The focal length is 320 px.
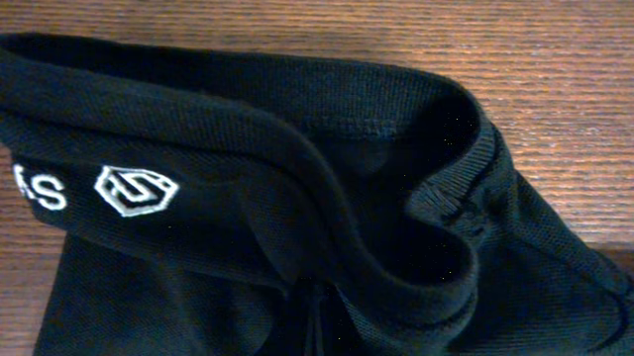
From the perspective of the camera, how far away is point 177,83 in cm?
8.7

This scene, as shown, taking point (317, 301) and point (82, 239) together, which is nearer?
point (317, 301)

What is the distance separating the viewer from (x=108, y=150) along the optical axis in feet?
0.270

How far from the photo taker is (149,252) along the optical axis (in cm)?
9.3

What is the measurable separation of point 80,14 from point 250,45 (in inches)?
2.00

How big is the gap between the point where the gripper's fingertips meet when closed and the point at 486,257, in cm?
5.2

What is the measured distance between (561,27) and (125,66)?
0.125 metres

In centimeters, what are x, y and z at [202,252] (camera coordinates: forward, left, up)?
(9.3, 3.3, -2.1)

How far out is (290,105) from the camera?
8.7 centimetres

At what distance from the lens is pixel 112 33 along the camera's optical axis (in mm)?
94

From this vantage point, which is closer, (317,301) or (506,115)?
(317,301)

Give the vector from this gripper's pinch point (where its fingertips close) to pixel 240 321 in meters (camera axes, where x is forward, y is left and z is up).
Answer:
(0.003, 0.023, -0.010)

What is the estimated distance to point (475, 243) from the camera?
93 millimetres

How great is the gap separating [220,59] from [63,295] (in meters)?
0.086

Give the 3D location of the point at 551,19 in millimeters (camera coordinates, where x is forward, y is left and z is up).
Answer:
(94, -69, 47)

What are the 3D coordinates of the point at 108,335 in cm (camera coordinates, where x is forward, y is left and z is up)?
(9.8, 6.4, -4.8)

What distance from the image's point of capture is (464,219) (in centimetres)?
9.2

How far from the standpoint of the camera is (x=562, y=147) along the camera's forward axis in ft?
0.317

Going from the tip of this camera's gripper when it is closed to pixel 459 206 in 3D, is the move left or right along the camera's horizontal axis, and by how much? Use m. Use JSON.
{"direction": "right", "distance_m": 0.041}

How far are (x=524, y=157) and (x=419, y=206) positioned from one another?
0.038 meters

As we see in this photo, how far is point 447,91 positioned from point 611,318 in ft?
0.272

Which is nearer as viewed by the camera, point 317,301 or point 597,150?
point 317,301

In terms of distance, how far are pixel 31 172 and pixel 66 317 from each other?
46 mm

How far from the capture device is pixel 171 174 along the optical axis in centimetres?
8.6
